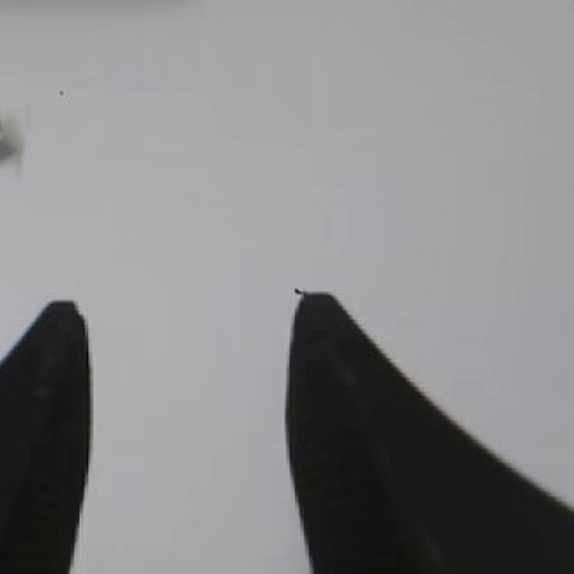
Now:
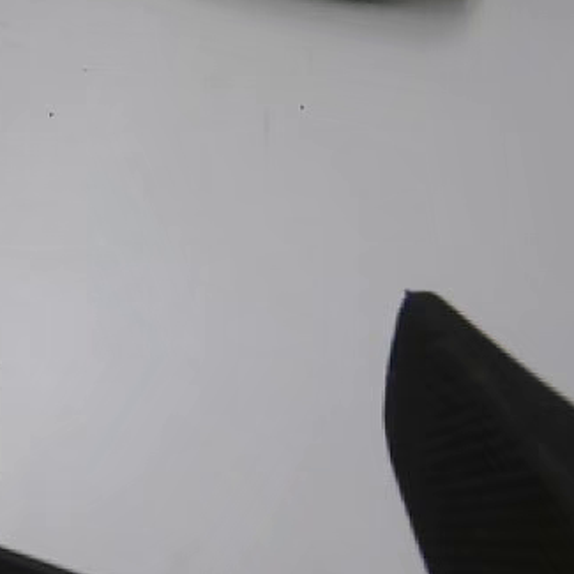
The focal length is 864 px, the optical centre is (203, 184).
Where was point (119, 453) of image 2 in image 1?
out of view
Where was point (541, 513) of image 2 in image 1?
on the gripper
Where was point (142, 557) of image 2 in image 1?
out of view
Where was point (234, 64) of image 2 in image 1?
out of view
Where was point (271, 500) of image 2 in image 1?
[103, 485]
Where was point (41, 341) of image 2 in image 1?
out of view
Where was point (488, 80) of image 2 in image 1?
[233, 29]
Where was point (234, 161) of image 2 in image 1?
[2, 161]
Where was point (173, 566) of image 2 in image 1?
out of view
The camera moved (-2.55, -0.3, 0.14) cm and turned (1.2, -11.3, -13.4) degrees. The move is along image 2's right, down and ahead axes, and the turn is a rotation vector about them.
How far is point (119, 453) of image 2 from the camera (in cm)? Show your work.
Match in image 1: out of view, so can't triangulate
Depth ~ 33.9 cm
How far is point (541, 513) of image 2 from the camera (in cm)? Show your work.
Match in image 1: it moves with the camera, so can't triangulate
Depth ~ 7.7 cm
